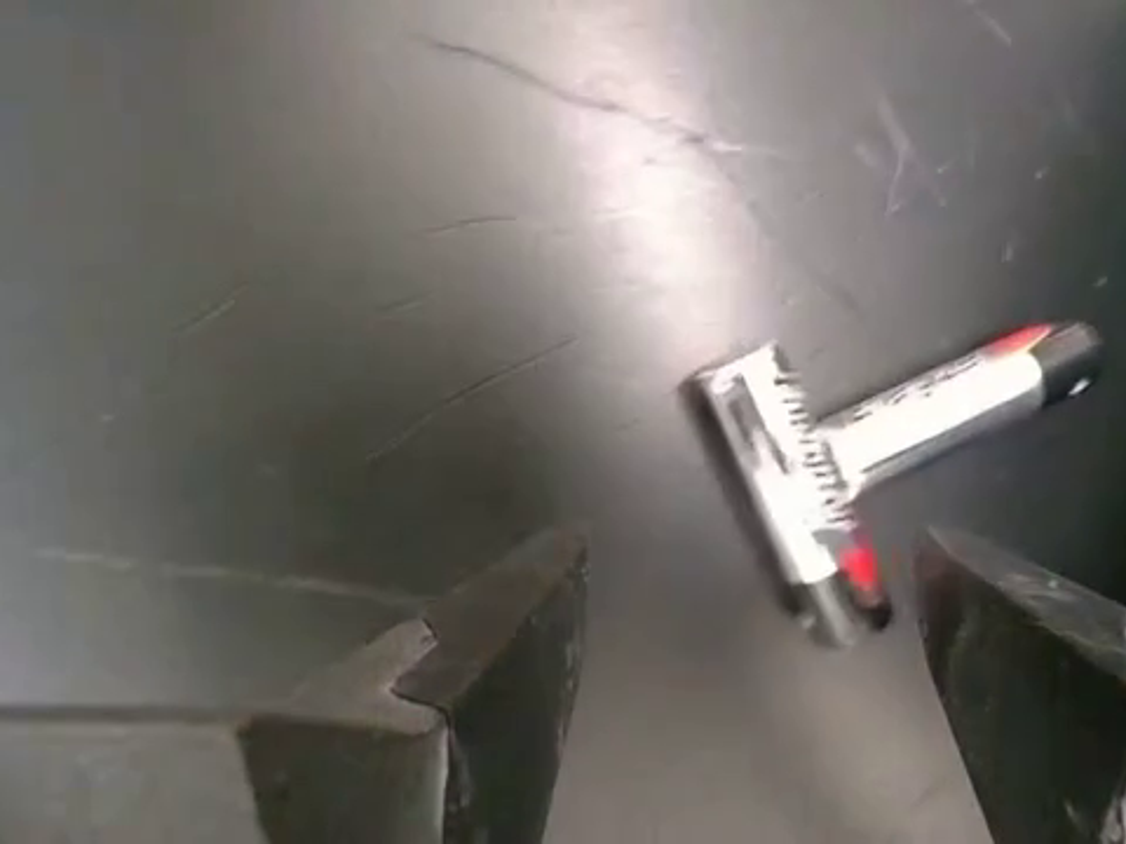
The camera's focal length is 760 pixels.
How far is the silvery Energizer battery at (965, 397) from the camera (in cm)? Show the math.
True size ≈ 1.2 cm
Opposite edges: (950, 364), (981, 432)
Apparent size = √((981 - 950)² + (432 - 364)²) = 75 px
Distance from the camera = focal length × true size / apparent size = 760 × 1.2 / 75 = 12.2 cm
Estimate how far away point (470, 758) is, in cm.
6.4
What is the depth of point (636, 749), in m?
0.129
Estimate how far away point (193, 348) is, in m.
0.107
